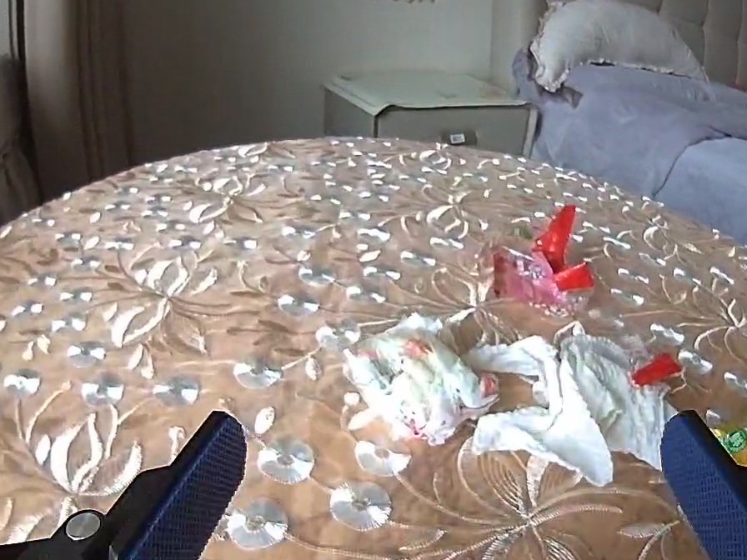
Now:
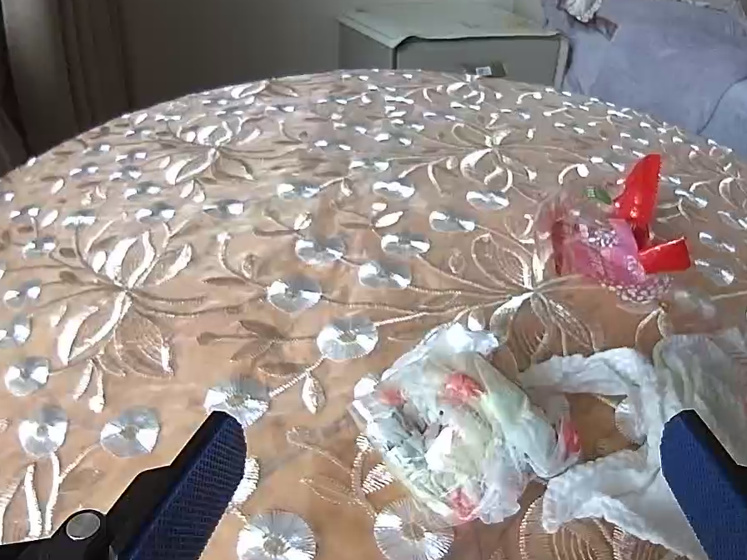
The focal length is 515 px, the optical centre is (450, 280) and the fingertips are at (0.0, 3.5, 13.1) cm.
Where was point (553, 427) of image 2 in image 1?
[477, 375]
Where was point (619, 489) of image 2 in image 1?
[528, 428]
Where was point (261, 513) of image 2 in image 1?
[275, 440]
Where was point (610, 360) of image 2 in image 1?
[524, 346]
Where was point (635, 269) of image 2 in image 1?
[557, 293]
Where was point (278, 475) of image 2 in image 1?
[289, 417]
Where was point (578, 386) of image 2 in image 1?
[503, 366]
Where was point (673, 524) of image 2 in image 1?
[572, 454]
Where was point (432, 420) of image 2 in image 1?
[396, 367]
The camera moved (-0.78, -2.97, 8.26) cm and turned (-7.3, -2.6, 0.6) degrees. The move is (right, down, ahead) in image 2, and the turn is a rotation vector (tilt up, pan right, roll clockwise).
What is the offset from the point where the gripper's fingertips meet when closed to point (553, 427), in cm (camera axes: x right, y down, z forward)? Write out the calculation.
Match in image 1: (477, 375)
Lens distortion: small
Corrected for the turn = (477, 375) rotated by (7.3, 2.6, -0.6) degrees = (501, 308)
Disparity in y = 308 - 427 = -119 px
Pixels from centre = 308 - 280 = 28 px
Depth = (focal length * move down - pixels from centre * move ahead) / disparity = (515 * (-2.97) - 28 * 8.26) / (-119) = (-1529.55 - 231.28) / (-119) = -1760.83 / (-119) = 14.8 cm
Right of the camera ≈ 3.1 cm
Down from the camera ≈ 4.4 cm
Offset = (right, down, depth) - fingertips = (3.1, 4.4, 14.8) - (0.0, 3.5, 13.1) = (3.1, 0.9, 1.7) cm
If I closed now, would that point be between the fingertips? maybe
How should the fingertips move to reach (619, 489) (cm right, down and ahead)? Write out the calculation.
Match in image 1: (528, 428)
Lens distortion: too large to triangulate
Depth by eye ≈ 15.3 cm
Right of the camera ≈ 5.6 cm
Down from the camera ≈ 6.9 cm
Offset = (right, down, depth) - fingertips = (5.6, 6.9, 15.3) - (0.0, 3.5, 13.1) = (5.6, 3.4, 2.2) cm
If I closed now, would that point be between the fingertips? no
